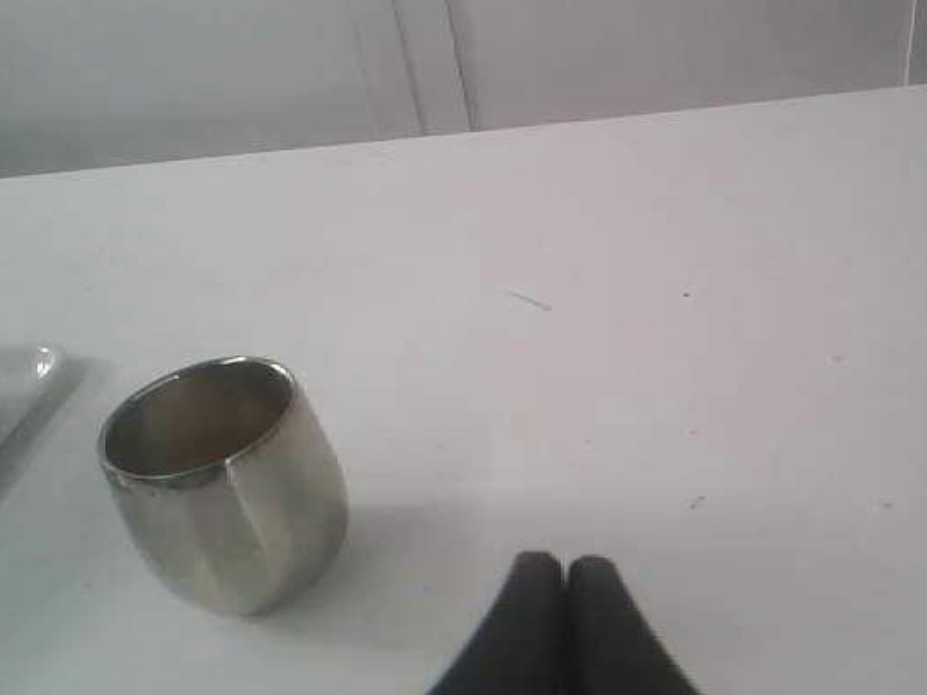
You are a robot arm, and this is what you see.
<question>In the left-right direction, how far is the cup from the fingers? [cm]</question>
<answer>11 centimeters to the left.</answer>
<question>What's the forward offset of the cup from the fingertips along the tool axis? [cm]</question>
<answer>16 centimeters more.</answer>
